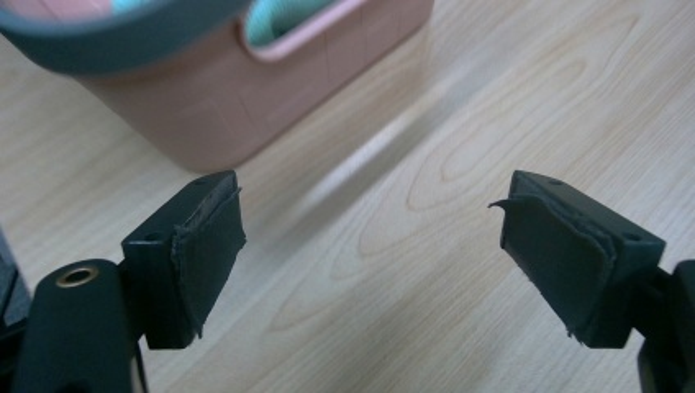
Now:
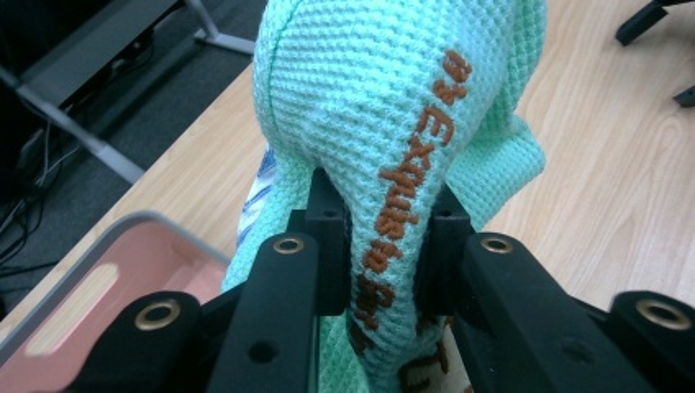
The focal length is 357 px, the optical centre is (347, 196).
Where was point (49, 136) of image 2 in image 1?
out of view
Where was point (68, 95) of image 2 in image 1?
out of view
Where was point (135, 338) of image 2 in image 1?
on the gripper
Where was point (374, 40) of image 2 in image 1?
out of view
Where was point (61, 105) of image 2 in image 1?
out of view
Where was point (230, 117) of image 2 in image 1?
out of view
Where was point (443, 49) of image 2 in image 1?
out of view
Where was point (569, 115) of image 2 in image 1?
out of view
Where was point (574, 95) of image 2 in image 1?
out of view
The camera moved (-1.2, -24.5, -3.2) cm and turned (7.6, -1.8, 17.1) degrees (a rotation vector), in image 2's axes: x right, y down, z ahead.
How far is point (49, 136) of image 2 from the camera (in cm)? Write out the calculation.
Same point in image 1: out of view, so can't triangulate
Depth by eye: about 159.9 cm
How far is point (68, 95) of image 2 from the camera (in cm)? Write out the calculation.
Same point in image 1: out of view, so can't triangulate
Depth by eye: about 143.4 cm
